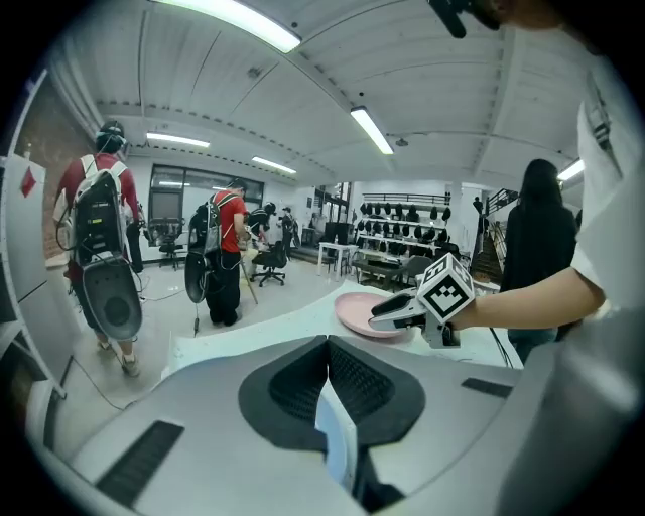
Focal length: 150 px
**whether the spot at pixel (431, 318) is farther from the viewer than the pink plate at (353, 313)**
No

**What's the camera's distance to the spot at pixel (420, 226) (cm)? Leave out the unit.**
275

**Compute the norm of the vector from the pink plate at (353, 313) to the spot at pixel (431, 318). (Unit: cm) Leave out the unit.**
28

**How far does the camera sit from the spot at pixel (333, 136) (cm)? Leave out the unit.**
242

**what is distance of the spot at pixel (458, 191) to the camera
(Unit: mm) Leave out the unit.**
2628

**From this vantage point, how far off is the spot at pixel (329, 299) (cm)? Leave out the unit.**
60

